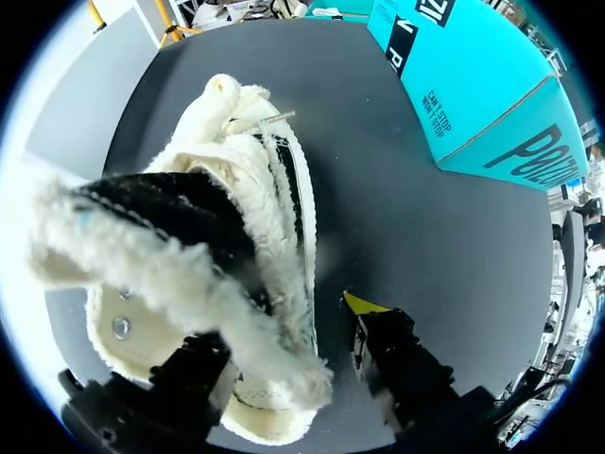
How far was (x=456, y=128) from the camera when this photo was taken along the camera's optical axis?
111 millimetres

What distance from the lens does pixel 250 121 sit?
93 millimetres

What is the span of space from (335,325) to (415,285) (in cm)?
7.3

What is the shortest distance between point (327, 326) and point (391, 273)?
64 mm

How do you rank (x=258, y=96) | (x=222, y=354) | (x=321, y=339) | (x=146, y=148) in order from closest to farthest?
(x=222, y=354), (x=258, y=96), (x=321, y=339), (x=146, y=148)

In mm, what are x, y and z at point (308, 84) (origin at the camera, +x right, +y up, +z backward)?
(5, 144, -166)

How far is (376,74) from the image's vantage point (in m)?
0.17

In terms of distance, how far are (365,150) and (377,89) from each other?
0.293 ft

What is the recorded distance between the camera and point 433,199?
15.0 centimetres

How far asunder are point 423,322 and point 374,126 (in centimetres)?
18.0

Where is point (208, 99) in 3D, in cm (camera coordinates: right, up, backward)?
(-4.6, 6.1, -7.5)

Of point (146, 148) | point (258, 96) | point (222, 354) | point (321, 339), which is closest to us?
point (222, 354)

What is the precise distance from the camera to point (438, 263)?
14.1 centimetres

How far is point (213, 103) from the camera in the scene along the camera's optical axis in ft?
0.25

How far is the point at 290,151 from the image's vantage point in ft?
0.33

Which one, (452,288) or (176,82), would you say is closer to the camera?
(452,288)

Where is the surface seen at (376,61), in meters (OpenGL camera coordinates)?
(0.093, 0.208, -0.176)

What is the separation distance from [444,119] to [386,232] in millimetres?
115

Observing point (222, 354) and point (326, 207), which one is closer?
point (222, 354)

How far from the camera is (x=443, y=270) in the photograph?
0.14 m

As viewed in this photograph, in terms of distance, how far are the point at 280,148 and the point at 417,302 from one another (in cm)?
15.3

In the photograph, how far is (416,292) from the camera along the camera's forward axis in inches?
5.41

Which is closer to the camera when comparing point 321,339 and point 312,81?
point 321,339
